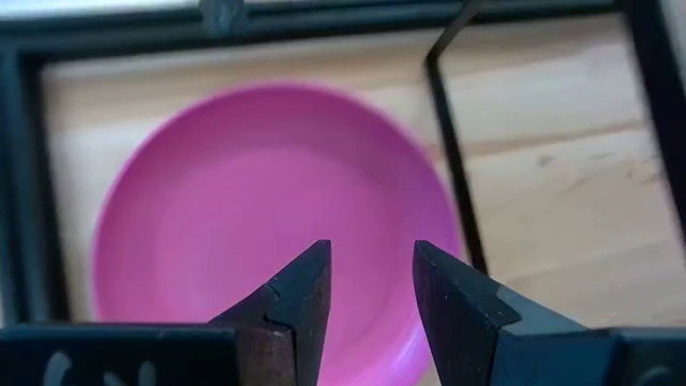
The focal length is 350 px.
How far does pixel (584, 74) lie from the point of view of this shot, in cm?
Roughly 26.9cm from the viewpoint.
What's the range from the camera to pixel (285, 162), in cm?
Somewhere near 21.7cm.
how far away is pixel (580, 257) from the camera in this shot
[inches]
Depth: 9.8in.
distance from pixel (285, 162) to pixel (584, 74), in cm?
I'd say 24.2cm.
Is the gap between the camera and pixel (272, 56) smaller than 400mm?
yes
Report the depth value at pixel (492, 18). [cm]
Roughly 25.9cm from the viewpoint.
